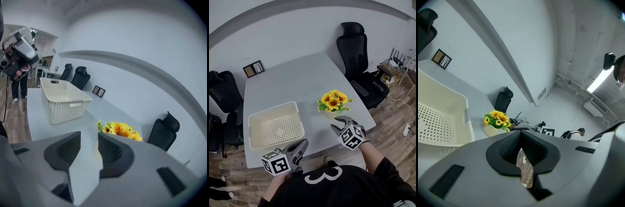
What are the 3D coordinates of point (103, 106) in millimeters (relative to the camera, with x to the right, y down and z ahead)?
(8, 40, 720)

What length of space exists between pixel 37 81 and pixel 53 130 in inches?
127.00

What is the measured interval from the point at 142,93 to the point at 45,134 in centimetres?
98.0

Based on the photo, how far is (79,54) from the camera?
45.60 inches

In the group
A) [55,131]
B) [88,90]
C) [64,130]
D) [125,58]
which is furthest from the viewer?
[88,90]

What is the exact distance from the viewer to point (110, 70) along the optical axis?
91.1 centimetres

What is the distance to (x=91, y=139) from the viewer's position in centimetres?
26.7

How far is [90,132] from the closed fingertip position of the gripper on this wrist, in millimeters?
230

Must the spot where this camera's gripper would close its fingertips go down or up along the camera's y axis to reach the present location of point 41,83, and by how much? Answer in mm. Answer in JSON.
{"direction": "up", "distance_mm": 162}

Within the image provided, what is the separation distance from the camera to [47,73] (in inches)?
42.64

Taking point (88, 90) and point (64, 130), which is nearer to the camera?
point (64, 130)

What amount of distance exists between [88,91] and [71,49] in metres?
1.208

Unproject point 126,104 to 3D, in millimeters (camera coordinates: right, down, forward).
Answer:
(326, 20, 868)

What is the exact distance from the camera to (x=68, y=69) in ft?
3.892

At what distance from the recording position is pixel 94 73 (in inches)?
40.95

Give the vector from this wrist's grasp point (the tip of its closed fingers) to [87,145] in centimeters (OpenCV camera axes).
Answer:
(-3.4, 13.3, 12.6)

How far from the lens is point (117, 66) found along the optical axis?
0.859 m

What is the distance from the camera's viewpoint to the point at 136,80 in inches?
30.44

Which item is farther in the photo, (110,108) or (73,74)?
(73,74)

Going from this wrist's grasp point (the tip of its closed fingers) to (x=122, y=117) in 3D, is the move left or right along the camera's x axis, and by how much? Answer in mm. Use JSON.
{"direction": "right", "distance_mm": 245}

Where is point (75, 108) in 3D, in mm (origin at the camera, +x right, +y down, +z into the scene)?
(-132, 26, 268)

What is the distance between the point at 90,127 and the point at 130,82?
2.557 ft

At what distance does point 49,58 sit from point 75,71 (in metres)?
2.868

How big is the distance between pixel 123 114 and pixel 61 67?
219.8cm

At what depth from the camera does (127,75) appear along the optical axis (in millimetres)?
816

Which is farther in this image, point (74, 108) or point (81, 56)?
point (81, 56)

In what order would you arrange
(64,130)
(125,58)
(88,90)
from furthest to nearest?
(88,90)
(125,58)
(64,130)
